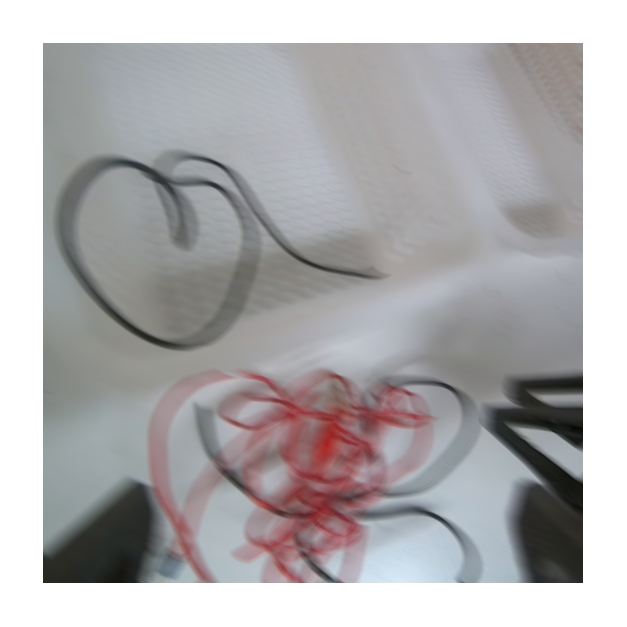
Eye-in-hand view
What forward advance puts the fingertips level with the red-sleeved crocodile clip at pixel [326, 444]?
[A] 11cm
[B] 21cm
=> A
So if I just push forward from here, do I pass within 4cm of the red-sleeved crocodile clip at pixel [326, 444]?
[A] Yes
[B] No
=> B
